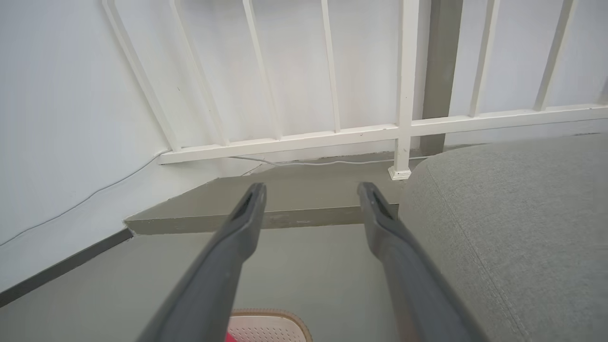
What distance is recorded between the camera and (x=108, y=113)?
0.71 meters

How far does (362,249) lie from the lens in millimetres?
647

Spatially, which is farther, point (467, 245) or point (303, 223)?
point (303, 223)

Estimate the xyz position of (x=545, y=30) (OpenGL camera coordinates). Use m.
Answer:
(0.677, 0.395, -0.617)

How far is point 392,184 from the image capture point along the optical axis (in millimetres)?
771

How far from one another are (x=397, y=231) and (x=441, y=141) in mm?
962

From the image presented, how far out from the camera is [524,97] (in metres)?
0.72

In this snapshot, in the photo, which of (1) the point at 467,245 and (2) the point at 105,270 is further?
(2) the point at 105,270

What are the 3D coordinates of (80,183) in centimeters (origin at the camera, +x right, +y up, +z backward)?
(-72.9, -4.1, -72.4)

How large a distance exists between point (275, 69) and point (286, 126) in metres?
0.23

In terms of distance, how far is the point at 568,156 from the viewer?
300mm

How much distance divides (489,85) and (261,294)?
91.4 centimetres

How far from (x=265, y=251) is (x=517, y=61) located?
94.6cm

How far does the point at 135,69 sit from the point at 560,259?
97.8 centimetres

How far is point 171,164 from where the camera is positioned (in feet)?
2.88

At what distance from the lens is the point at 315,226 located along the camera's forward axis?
0.76 meters

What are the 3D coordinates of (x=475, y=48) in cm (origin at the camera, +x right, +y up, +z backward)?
(55.2, 39.8, -73.9)

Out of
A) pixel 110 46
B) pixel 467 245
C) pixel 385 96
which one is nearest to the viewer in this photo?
pixel 467 245

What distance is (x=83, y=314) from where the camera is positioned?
0.61m

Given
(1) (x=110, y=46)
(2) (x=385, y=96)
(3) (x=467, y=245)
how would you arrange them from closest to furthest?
(3) (x=467, y=245), (1) (x=110, y=46), (2) (x=385, y=96)

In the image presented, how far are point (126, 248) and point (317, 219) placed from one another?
27.65 inches

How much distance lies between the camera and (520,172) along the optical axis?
0.30 m

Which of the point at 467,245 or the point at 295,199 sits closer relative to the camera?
the point at 467,245
